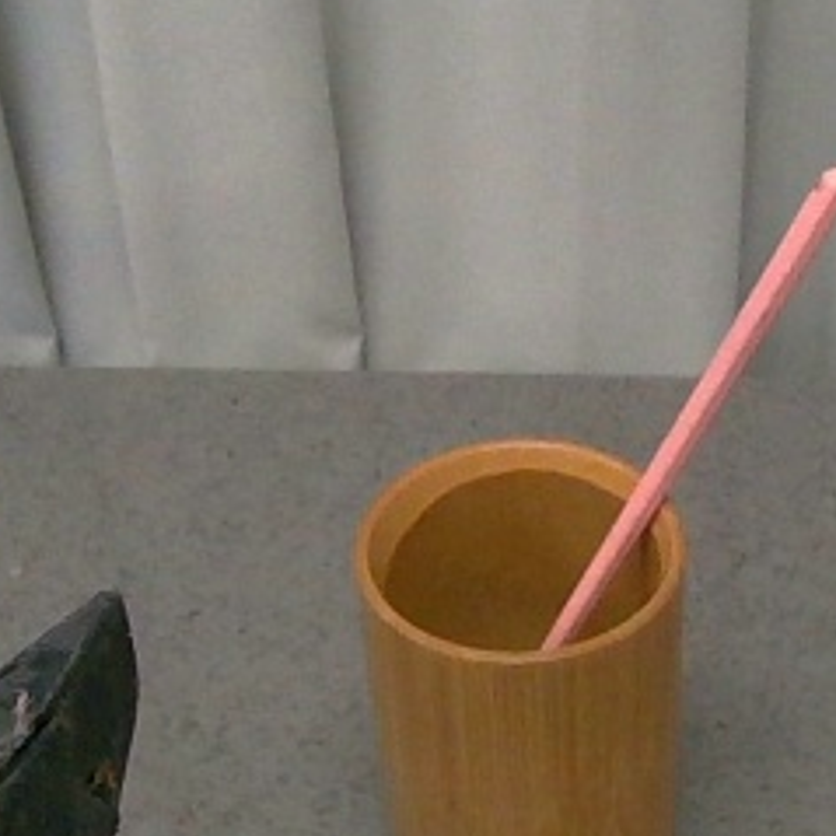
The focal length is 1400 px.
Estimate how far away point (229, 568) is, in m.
0.525
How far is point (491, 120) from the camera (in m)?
0.587
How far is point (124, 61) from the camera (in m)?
0.552
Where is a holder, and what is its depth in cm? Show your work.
Location: (519, 792)
Opposite edges: (376, 718), (676, 718)
Size in pixels = 676 - 376 = 300 px
Actual size ≈ 7.5 cm
Depth = focal length · actual size / size in pixels = 1400 · 7.5 / 300 = 35.0 cm
